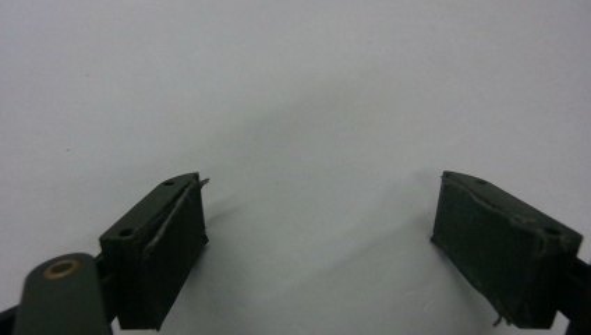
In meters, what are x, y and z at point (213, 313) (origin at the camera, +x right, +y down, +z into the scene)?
(-0.024, 0.045, 0.091)

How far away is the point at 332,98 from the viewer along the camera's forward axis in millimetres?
131

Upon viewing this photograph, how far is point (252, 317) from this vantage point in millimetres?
91

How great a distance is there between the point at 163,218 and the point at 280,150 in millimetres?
59

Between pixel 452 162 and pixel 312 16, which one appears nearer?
pixel 452 162

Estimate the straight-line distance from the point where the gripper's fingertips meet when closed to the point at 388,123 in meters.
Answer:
0.04

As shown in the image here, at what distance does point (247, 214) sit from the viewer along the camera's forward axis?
0.349 feet

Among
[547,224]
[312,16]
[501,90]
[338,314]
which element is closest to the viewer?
[547,224]

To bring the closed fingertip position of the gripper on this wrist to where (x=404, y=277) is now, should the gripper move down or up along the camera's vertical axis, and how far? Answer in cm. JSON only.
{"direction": "down", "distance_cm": 2.9}

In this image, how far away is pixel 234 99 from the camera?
5.13 inches

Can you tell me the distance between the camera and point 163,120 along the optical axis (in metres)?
0.12

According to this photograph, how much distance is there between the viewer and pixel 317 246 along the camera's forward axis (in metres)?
0.10

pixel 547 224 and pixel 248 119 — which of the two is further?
pixel 248 119

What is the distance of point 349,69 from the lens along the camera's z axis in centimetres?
13.9

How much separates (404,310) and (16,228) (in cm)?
13.2

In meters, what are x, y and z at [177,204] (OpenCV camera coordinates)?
(-0.028, 0.009, 0.074)

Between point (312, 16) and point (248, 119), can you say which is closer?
point (248, 119)

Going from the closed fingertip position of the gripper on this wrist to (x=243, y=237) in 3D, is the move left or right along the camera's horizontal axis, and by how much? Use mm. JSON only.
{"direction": "left", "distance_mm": 28}

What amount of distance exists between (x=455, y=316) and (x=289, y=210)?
6.1 cm

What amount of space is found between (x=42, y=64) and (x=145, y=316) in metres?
0.14

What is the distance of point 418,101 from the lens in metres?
0.13

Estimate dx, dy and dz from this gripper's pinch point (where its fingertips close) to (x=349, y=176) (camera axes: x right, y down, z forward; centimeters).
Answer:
(1.0, -0.3, 0.1)

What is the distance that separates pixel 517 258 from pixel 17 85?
0.631 ft

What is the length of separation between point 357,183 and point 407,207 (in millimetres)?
20

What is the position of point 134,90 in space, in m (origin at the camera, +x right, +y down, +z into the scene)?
(-0.071, -0.034, 0.133)

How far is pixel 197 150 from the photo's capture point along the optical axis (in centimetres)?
11.8

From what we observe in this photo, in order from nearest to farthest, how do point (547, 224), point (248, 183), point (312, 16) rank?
point (547, 224), point (248, 183), point (312, 16)
